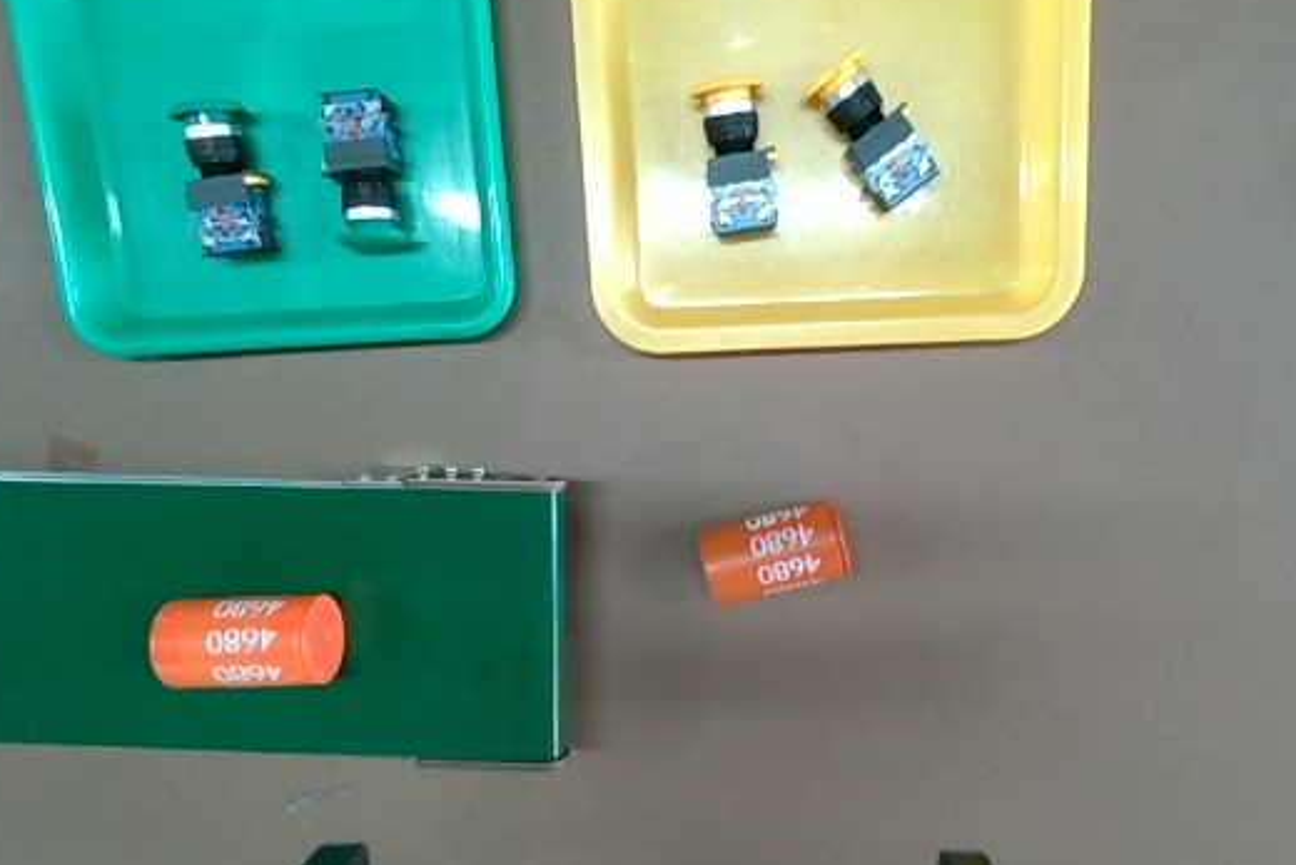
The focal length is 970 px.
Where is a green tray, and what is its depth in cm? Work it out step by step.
Location: (140, 21)
Endpoints: (33, 142), (496, 116)
Apparent span = sqrt((496 - 33)**2 + (142 - 116)**2) = 464 px
True span ~ 24.9 cm
Depth = focal length * true span / apparent span = 970 * 24.9 / 464 = 52.1 cm
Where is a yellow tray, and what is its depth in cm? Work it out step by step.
Location: (965, 11)
Endpoints: (584, 138), (1085, 138)
Apparent span = 1085 - 584 = 501 px
True span ~ 26.6 cm
Depth = focal length * true span / apparent span = 970 * 26.6 / 501 = 51.5 cm
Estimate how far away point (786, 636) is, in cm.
58.3
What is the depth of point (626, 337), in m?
0.53
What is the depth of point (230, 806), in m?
0.61
